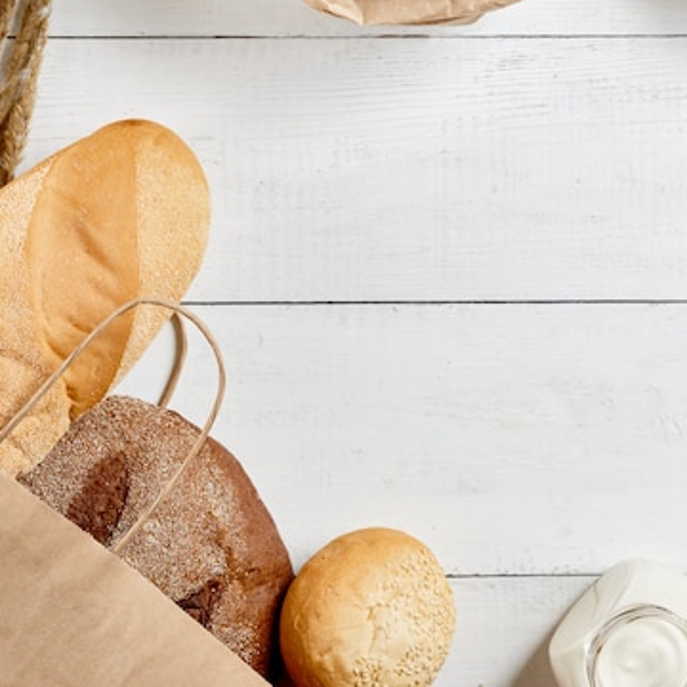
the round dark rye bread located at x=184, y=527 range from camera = 0.96m.
